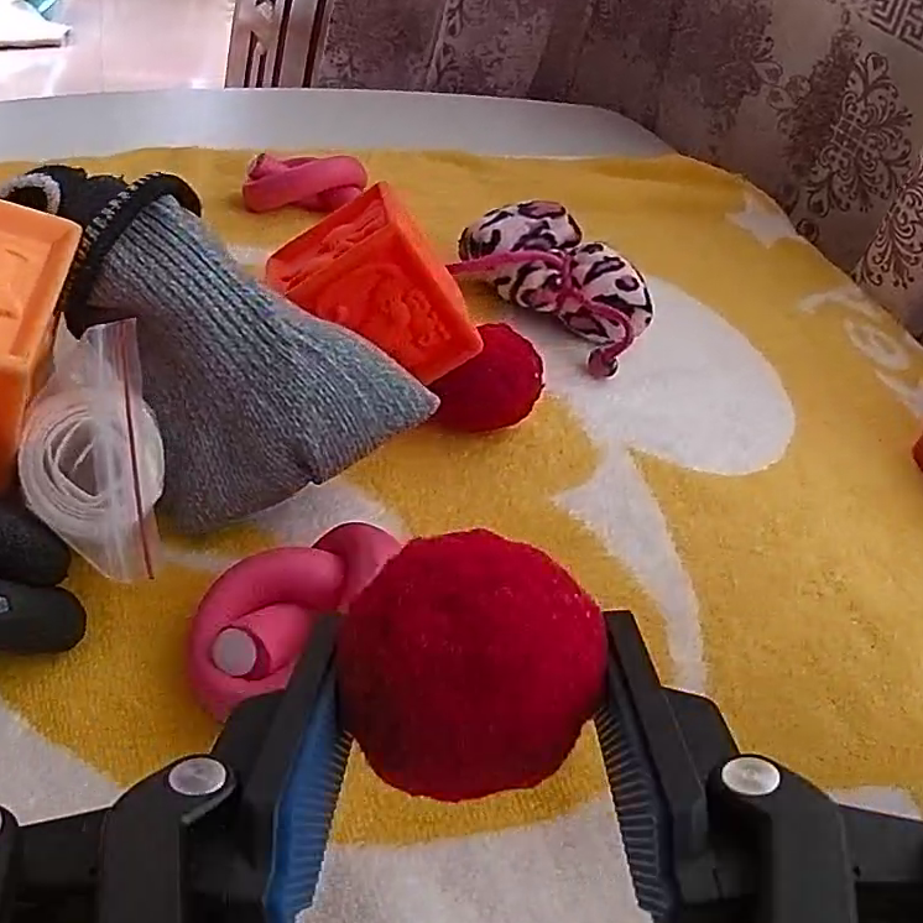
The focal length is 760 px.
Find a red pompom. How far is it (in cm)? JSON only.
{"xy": [473, 650], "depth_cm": 9.9}
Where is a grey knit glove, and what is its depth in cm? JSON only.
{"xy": [266, 399], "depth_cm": 18.6}
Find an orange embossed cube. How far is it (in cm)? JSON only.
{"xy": [363, 271], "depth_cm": 22.7}
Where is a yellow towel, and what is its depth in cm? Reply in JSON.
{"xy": [494, 902], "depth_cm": 15.1}
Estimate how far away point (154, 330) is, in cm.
18.6
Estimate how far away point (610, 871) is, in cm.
16.1
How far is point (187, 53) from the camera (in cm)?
253.3
